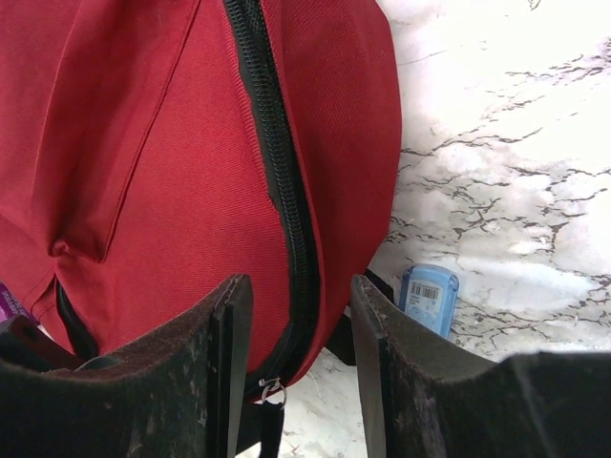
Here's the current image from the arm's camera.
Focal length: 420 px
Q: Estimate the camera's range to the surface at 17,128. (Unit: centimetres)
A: 29.2 cm
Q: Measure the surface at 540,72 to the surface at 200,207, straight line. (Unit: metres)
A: 0.186 m
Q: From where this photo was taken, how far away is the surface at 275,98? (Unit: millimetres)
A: 141 mm
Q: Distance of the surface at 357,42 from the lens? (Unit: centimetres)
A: 17.6 cm
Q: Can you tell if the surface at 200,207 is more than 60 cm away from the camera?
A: no
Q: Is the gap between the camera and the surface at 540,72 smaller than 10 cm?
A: no
